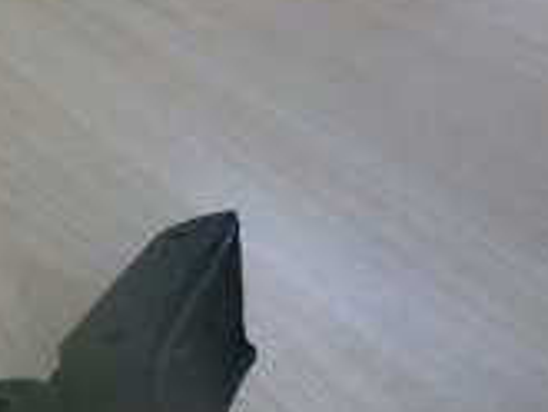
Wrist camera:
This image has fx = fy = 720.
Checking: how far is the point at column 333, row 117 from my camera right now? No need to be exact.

approx. 18 centimeters

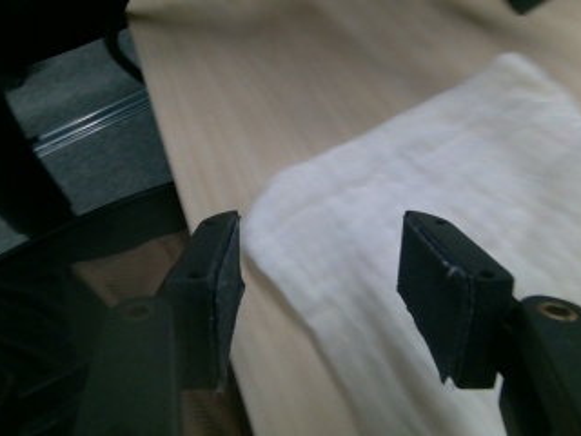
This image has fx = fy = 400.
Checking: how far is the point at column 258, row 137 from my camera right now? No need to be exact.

approx. 19 centimeters

